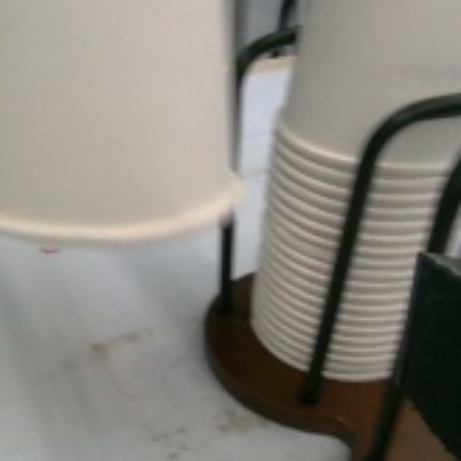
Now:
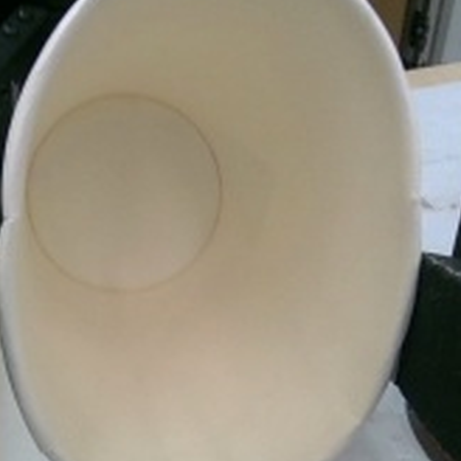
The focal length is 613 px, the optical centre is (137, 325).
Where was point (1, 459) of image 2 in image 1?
out of view
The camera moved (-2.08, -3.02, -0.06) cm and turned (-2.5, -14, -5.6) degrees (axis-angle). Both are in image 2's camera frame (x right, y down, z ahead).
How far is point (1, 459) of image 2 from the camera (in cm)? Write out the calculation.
Same point in image 1: out of view, so can't triangulate
Estimated depth ≈ 27.1 cm
